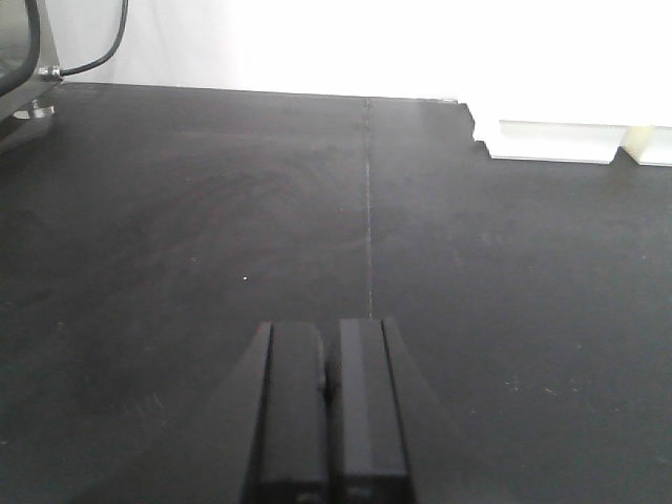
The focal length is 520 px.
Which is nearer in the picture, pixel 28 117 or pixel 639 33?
pixel 28 117

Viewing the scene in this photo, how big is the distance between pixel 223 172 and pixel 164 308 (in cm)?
21.0

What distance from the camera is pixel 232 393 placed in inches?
3.39

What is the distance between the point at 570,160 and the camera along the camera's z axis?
570 mm

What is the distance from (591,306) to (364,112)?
411 mm

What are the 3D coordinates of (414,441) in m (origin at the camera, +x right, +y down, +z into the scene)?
(0.013, 0.030, 0.074)

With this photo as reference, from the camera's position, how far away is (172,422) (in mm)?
280

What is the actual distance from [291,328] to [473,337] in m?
0.258

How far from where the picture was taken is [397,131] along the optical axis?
63.7 cm

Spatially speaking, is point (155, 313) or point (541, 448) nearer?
point (541, 448)

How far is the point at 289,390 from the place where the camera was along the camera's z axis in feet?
0.291

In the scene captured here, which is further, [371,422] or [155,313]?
[155,313]

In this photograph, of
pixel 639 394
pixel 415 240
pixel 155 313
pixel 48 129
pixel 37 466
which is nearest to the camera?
pixel 37 466

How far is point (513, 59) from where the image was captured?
2.324 feet

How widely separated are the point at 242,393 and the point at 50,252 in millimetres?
377

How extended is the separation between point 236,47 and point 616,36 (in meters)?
0.512

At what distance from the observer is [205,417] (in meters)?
0.080

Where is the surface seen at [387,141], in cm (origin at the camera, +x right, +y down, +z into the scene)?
(7.4, -10.5, 61.3)

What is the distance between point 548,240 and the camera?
0.436 meters

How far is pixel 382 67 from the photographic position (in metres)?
0.737

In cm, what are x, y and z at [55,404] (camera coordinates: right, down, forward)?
(-14.8, 9.6, 28.5)

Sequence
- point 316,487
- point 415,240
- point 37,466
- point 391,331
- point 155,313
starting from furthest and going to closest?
1. point 415,240
2. point 155,313
3. point 37,466
4. point 391,331
5. point 316,487
